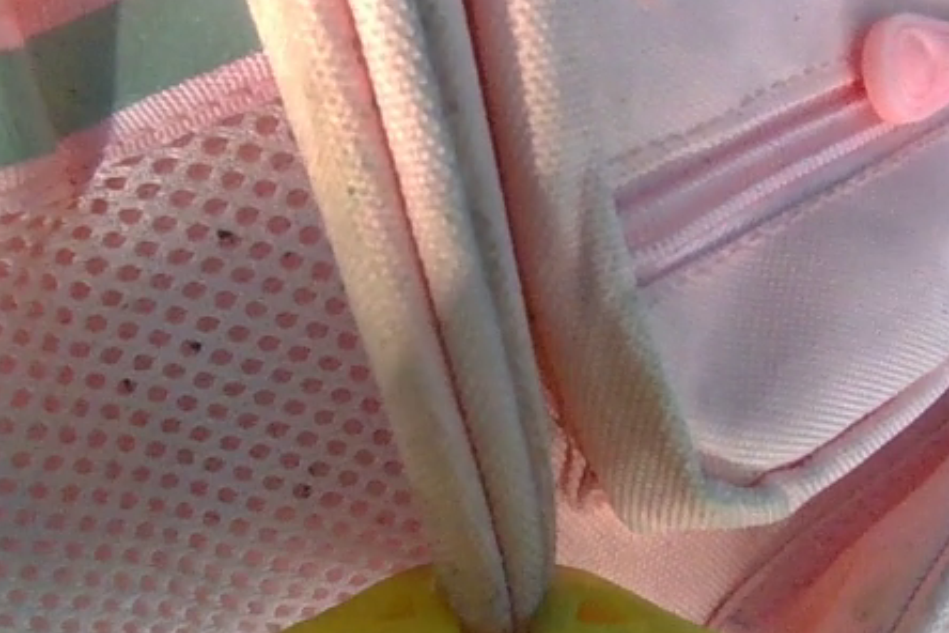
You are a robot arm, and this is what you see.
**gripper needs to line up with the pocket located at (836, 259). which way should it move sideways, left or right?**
right

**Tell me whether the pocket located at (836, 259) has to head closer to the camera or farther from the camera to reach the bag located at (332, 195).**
closer

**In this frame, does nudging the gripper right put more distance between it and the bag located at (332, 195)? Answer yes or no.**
yes

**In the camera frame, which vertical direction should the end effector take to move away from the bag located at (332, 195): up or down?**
down

